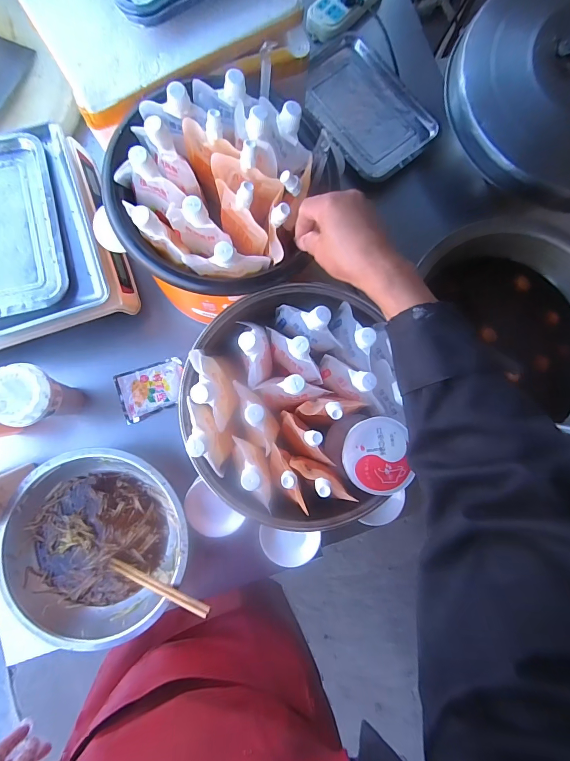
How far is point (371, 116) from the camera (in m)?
0.730
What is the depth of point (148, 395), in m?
0.654
